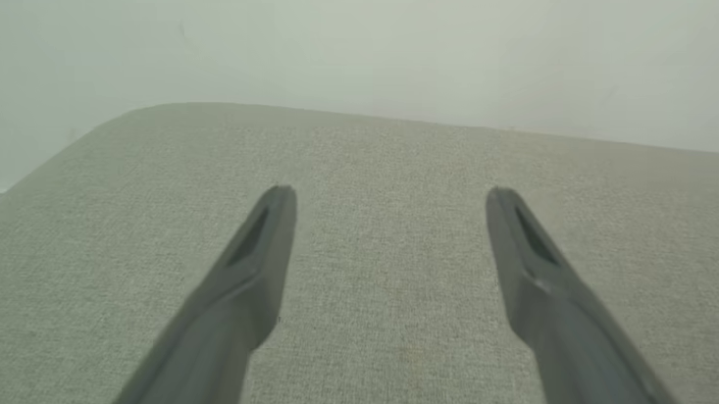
how about the spot at column 571, row 91, is it farther than 100 cm from the camera
Return JSON.
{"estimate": false}
Which one's nearer, the spot at column 98, row 401 or the spot at column 36, row 208? Return JSON.
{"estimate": "spot at column 98, row 401"}
Work out how far the spot at column 659, row 296 is from the camera's viewpoint. In centimetres, please. Return JSON.
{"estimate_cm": 27.4}
how about the spot at column 209, row 61, is it farther than 100 cm from the camera
Return JSON.
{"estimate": false}
What's the camera depth reading for the spot at column 447, row 163 (centimetres)? Return JSON.
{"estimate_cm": 40.2}
